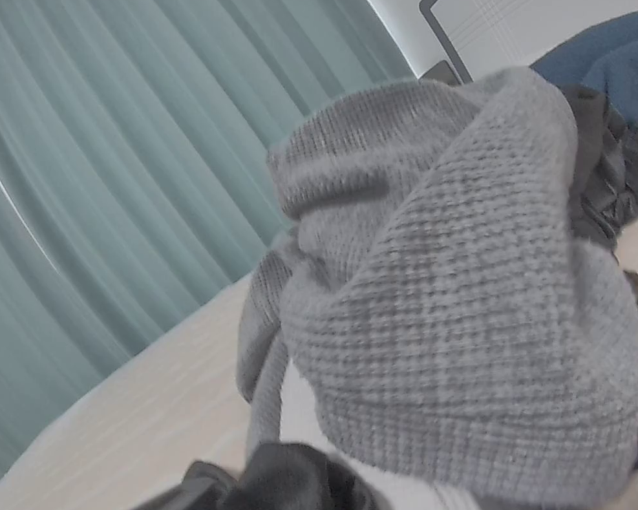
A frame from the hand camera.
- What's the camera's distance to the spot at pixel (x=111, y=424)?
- about 434 mm
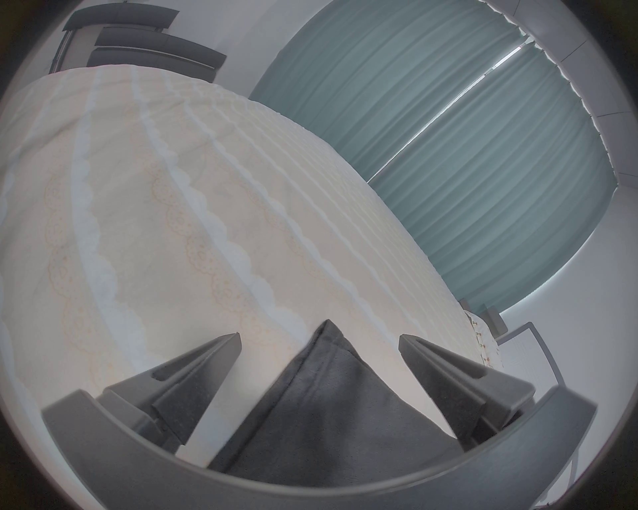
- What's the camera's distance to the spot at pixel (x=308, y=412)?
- about 71 mm
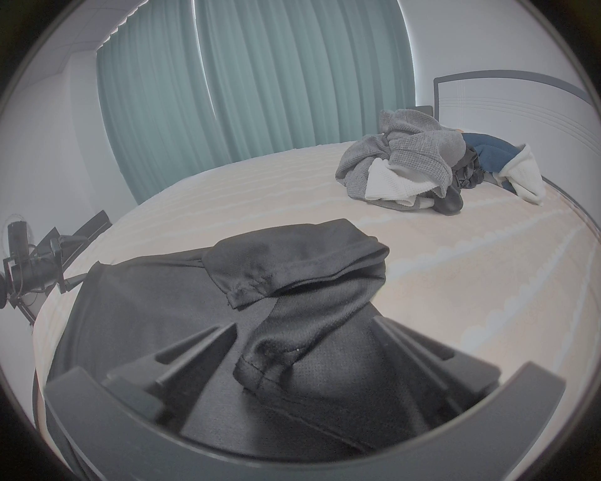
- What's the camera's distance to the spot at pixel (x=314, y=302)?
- about 108 mm
